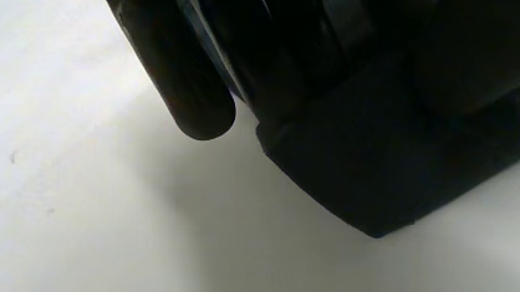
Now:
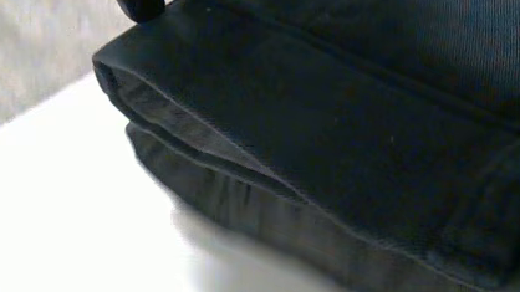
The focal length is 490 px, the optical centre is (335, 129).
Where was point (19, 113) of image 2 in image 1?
out of view
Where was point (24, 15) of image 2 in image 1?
out of view
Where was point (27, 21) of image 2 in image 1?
out of view
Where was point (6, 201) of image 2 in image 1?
out of view
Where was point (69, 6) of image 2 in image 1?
out of view
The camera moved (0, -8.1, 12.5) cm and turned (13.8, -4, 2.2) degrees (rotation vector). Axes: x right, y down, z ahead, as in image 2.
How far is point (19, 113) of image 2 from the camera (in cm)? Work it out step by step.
Match in image 1: out of view, so can't triangulate
Depth by eye ≈ 53.6 cm
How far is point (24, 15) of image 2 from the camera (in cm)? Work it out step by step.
Match in image 1: out of view, so can't triangulate
Depth by eye ≈ 52.5 cm
